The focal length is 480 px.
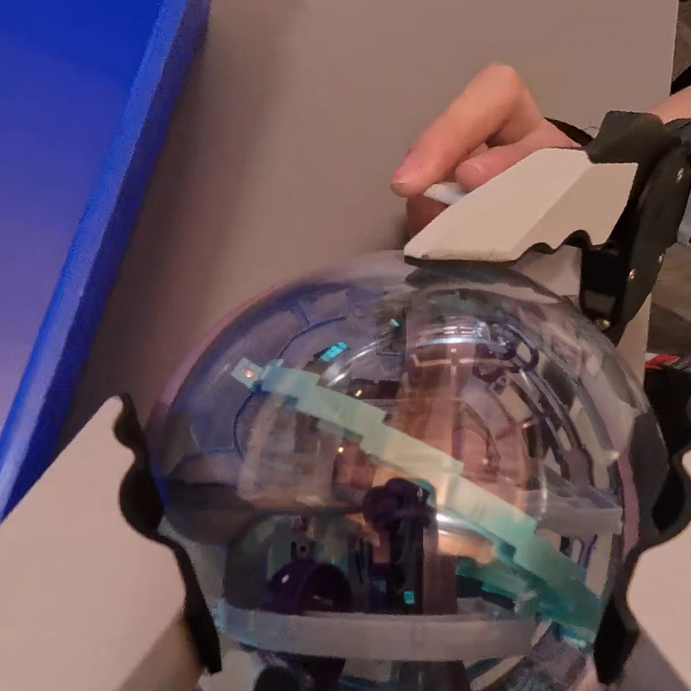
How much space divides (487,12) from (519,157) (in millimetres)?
232

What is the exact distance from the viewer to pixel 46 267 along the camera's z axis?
213mm

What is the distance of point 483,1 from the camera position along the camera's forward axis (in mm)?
336

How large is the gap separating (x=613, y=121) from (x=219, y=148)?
172 millimetres

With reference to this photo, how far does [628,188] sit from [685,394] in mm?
468

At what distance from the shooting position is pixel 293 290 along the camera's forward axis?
0.138 metres

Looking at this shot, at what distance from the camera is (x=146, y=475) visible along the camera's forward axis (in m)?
0.102

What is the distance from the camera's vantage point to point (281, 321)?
13.2 cm

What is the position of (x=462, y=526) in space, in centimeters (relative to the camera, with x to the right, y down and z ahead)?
(2.5, 3.9, 9.5)

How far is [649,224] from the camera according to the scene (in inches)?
7.25

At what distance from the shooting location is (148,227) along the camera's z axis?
232 millimetres

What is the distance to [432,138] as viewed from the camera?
165 millimetres

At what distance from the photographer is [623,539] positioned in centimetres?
10.1

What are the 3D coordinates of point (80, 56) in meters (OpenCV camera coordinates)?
(-0.107, -0.115, 0.240)

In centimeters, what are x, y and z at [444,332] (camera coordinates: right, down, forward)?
(2.5, -0.2, 11.9)
